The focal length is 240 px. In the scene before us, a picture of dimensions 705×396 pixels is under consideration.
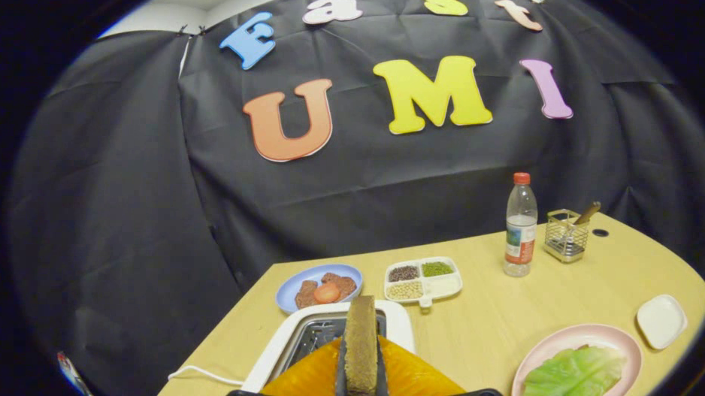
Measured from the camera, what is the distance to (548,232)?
428 mm

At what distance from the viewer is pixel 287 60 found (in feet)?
2.462

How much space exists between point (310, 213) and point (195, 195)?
456 millimetres

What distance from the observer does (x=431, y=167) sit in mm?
751

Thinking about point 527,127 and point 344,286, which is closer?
point 344,286

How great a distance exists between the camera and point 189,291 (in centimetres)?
62.5

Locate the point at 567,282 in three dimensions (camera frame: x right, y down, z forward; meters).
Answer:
(0.427, 0.172, 0.304)

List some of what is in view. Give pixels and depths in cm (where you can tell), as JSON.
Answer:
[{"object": "wire mesh holder", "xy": [566, 235]}, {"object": "tabletop", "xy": [482, 316], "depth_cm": 30.7}, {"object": "round orange-red slice", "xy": [327, 292], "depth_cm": 47.0}, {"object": "pink plate", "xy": [614, 339]}, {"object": "white divided dish", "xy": [424, 281], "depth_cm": 45.1}]

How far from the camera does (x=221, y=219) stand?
2.701ft

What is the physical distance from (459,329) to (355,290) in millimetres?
230

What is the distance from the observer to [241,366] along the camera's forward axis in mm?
274

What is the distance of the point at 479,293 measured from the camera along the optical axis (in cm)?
37.6

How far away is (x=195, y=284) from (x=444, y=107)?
3.589 ft

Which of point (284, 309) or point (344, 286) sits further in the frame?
point (344, 286)

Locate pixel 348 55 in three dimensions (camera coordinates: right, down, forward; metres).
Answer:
(-0.027, -0.596, 0.727)

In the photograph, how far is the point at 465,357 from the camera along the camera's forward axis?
0.757 ft

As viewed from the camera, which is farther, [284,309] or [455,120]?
[455,120]

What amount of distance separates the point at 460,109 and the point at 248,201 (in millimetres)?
810
